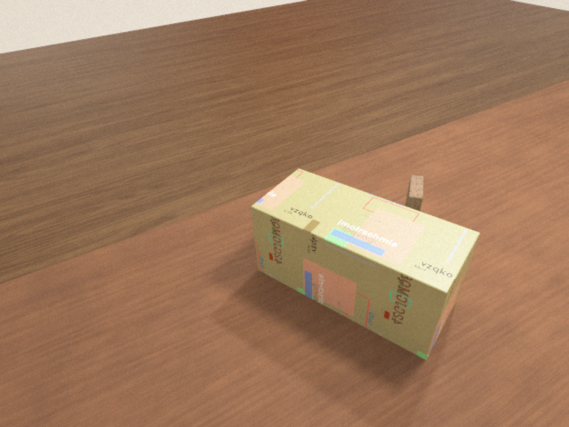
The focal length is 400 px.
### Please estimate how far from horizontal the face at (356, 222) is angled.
About 0°

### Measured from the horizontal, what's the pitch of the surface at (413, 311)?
About 90°

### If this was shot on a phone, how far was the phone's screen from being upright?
About 39°

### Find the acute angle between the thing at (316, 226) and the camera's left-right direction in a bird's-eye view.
About 36°

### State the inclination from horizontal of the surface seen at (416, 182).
About 0°

